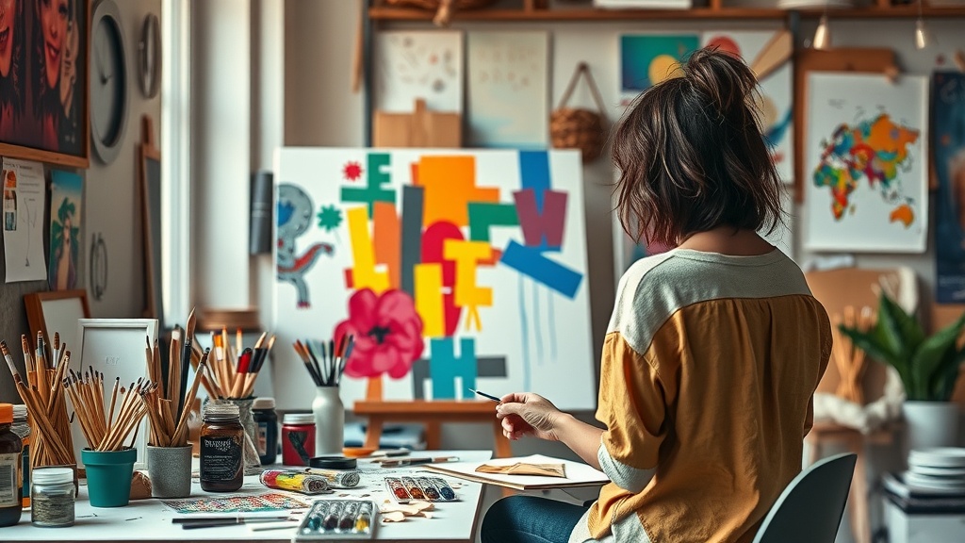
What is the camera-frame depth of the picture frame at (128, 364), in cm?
217.6
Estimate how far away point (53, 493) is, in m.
1.619
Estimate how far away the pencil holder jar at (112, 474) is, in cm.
175.3
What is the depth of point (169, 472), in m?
1.849
